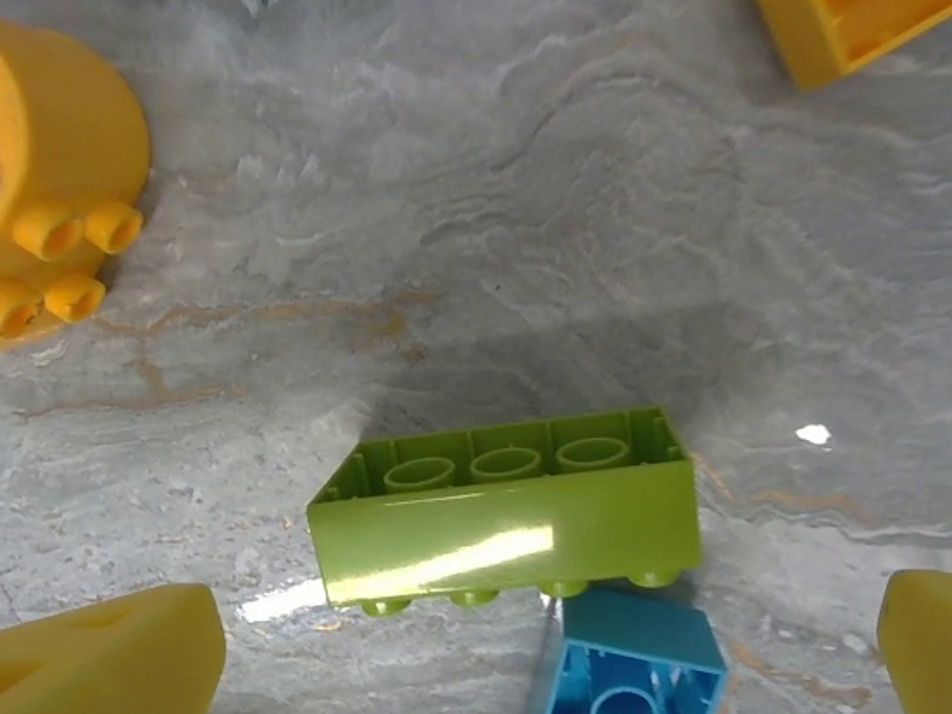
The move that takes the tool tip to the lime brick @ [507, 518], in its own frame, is 7 millimetres to the left, 1 millimetre up and 18 millimetres forward.
